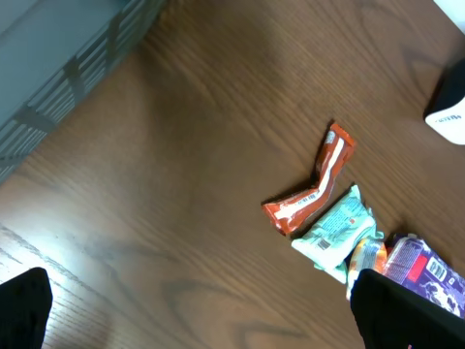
- tool tip to the green packet located at (x=346, y=224) along axis (centimeters): 27.1
- depth at the purple packet located at (x=417, y=269) (centimeters): 40.8
- gripper approach offset of the orange-and-white packet located at (x=290, y=211) (centimeters): 26.3
- L/R of the green packet located at (x=346, y=224) w.r.t. gripper: right
